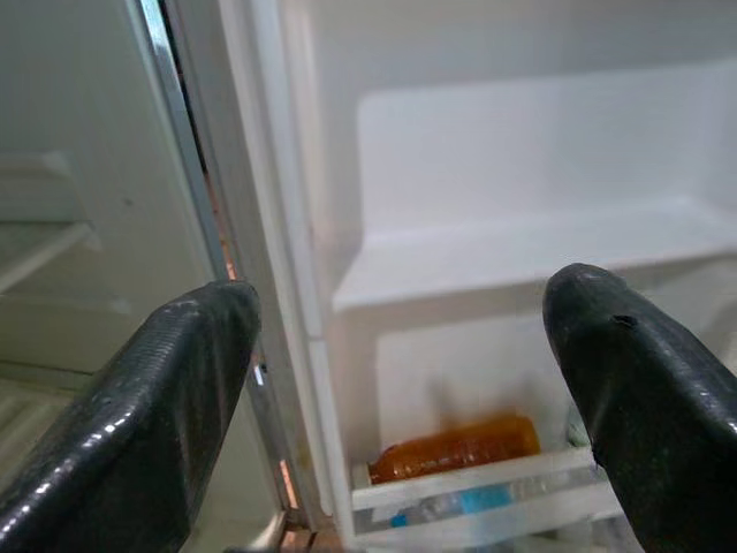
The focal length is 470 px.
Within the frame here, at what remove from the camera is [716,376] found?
6.1cm

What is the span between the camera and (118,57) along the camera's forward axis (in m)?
0.296

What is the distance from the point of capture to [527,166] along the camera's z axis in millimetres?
363

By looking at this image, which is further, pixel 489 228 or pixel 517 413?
pixel 517 413

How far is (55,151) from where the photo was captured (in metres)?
0.341

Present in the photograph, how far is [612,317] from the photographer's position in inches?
2.97

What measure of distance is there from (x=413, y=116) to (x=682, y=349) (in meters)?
0.294

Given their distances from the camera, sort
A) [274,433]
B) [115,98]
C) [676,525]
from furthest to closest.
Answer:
[274,433], [115,98], [676,525]

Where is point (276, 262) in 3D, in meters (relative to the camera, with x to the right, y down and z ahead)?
(-0.060, -0.009, 0.296)

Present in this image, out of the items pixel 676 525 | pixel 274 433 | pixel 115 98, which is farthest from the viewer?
pixel 274 433

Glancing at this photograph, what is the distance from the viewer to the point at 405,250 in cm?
38.0

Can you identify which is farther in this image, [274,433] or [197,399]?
[274,433]

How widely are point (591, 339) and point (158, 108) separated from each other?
314 millimetres

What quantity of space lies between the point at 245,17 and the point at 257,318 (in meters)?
0.180

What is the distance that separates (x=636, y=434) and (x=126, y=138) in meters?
0.353

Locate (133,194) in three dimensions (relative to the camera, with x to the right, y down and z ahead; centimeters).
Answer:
(-17.9, -6.1, 34.9)

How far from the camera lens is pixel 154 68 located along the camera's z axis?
29.9 centimetres

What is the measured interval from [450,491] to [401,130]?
0.346 meters

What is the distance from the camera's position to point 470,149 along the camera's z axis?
1.151ft

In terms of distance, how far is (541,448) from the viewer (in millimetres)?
567

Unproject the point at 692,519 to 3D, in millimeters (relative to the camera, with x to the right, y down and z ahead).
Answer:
(42, 32, 62)

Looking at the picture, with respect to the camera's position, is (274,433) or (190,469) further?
(274,433)

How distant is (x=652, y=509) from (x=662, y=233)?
37.3 centimetres
